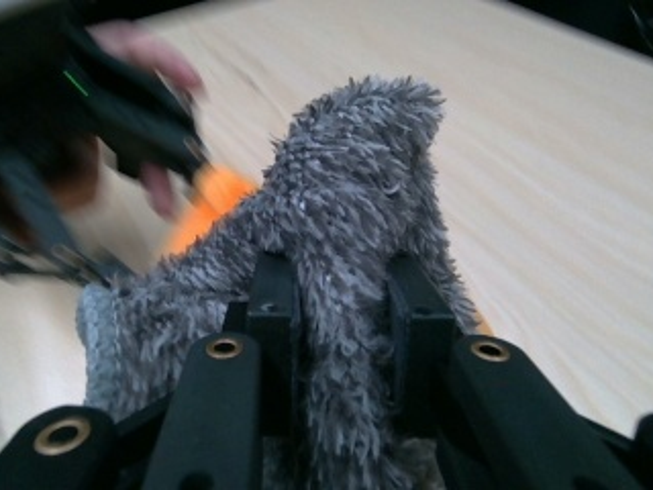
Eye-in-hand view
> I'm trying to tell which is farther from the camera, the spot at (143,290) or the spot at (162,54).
spot at (162,54)
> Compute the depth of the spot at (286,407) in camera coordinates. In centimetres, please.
7.4
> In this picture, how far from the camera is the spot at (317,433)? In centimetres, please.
7.7
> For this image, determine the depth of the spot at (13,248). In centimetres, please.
14.3
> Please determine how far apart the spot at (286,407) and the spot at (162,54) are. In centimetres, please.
19.4
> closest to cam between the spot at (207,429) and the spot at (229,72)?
spot at (207,429)
